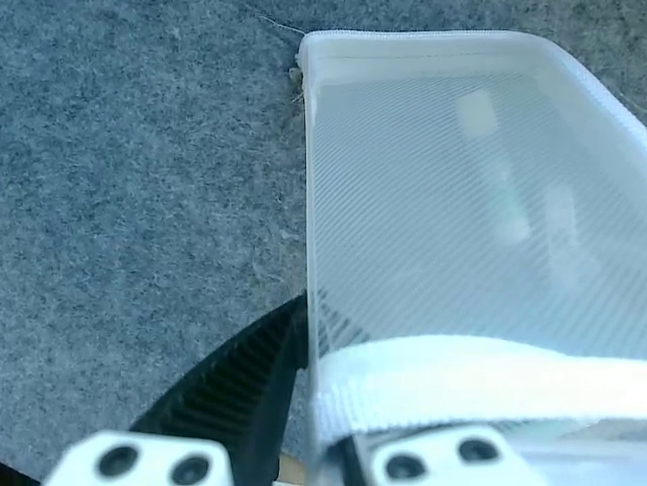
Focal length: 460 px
distance from camera to pixel <8, 33>?
10.7 inches
Estimate how far from the lens pixel <266, 30> is.
10.6 inches
How far from the camera would you say pixel <295, 269> is?
11.5 inches
